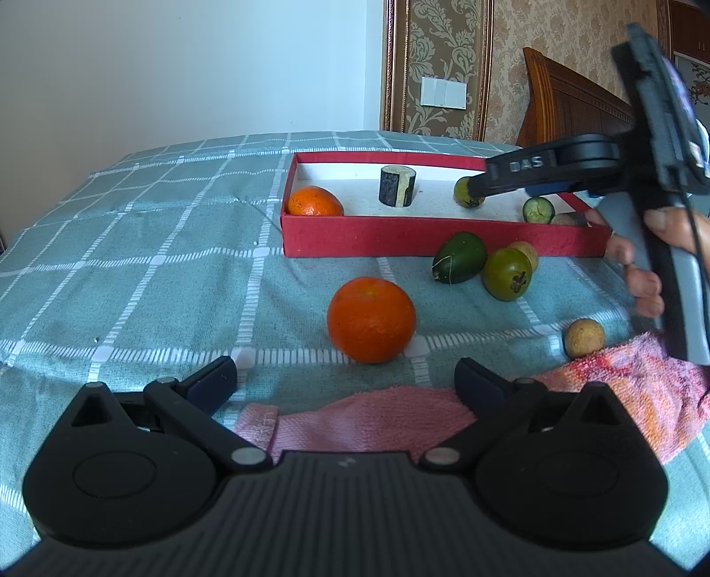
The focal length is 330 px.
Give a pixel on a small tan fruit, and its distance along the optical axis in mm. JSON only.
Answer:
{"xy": [583, 338], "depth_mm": 149}

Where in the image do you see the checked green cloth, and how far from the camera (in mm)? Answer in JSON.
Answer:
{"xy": [132, 266], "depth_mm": 224}

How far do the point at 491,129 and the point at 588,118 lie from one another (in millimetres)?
602

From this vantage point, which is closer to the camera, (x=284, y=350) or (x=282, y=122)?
(x=284, y=350)

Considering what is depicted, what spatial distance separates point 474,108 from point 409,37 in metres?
0.33

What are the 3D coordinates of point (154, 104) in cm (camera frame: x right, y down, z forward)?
(-49.3, -45.5, 65.8)

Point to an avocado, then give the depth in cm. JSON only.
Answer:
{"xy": [459, 258], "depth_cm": 20.6}

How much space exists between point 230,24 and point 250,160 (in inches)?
20.50

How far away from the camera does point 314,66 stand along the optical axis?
0.76m

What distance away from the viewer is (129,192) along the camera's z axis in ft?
1.20

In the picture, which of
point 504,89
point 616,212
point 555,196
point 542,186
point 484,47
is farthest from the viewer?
point 504,89

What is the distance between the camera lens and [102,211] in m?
0.32

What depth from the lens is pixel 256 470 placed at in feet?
0.19

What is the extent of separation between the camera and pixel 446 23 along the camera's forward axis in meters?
0.71

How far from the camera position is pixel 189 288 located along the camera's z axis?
8.07 inches

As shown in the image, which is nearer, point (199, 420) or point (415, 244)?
point (199, 420)

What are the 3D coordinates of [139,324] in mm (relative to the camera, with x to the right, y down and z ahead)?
(-127, 26, 174)

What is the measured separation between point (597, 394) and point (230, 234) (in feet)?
0.88

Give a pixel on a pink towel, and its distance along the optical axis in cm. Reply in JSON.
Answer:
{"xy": [377, 417], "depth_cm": 11.8}

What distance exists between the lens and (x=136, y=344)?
0.16m

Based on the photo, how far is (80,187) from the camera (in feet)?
1.37
